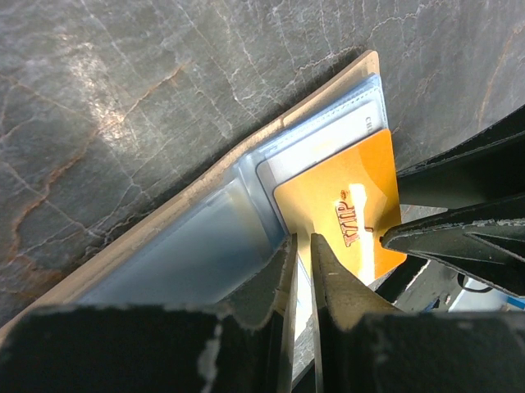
[INFO] Euclidean distance to the gold card at pixel (337, 202) from fingertips: 2 centimetres
